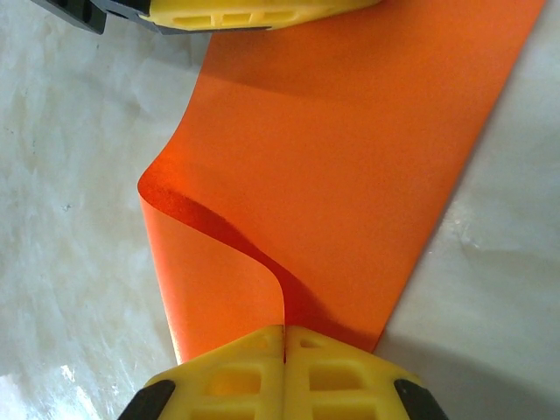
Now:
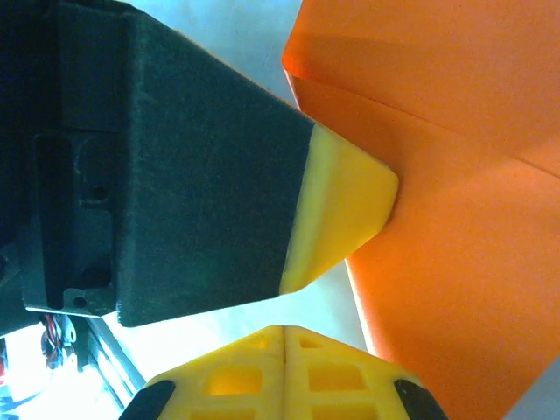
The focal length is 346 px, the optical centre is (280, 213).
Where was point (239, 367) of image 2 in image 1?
moved
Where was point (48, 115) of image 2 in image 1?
out of view
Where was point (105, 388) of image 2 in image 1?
out of view
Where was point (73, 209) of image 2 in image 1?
out of view
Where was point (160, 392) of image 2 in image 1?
on the gripper
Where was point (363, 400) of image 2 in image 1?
on the gripper
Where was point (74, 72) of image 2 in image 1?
out of view
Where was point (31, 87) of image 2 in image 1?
out of view
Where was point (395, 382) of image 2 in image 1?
on the gripper
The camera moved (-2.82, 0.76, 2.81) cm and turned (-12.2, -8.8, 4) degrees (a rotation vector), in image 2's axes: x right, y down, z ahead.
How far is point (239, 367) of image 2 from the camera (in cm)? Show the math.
In image 1: it moved, so can't triangulate
Depth by eye ≈ 7.1 cm
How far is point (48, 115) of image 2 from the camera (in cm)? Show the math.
In image 1: out of view, so can't triangulate
Depth by eye ≈ 6.1 cm
